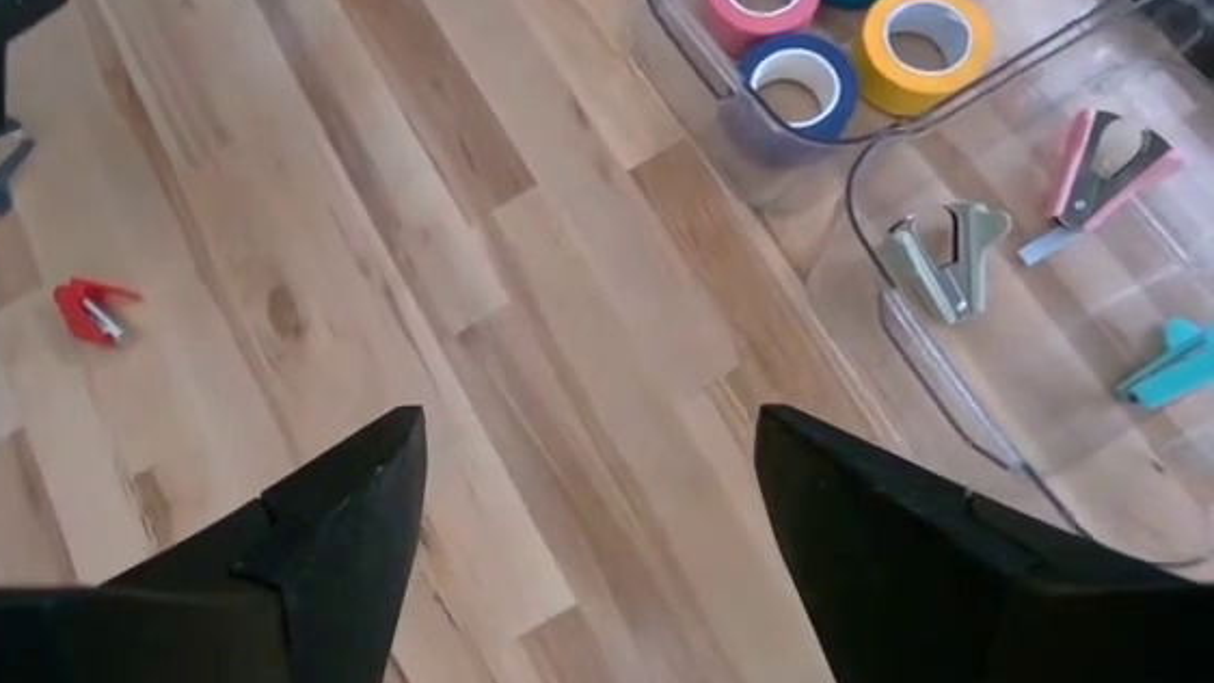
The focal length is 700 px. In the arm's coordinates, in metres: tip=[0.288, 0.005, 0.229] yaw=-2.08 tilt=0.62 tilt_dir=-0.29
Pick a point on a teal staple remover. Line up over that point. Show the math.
Teal staple remover: at (1178, 375)
Going straight down, the gripper lands at: (632, 467)
Offset right in the image: about 0.238 m
Offset up in the image: about 0.038 m
Image right, in the arm's axes = (cos(yaw), sin(yaw)) = (cos(-2.08), sin(-2.08)) = (-0.487, -0.873)
Image up, in the arm's axes = (-sin(yaw), cos(yaw)) = (0.873, -0.487)
Move = offset right * image right + offset up * image up = 0.238 * (-0.487, -0.873) + 0.038 * (0.873, -0.487) = (-0.083, -0.226) m
New position = tip + move = (0.288, 0.005) + (-0.083, -0.226) = (0.205, -0.221) m
Distance to move = sqrt((-0.083)^2 + (-0.226)^2) = 0.241 m
Lined up before moving (within 0.02 m)? 0.241 >= 0.02, so no
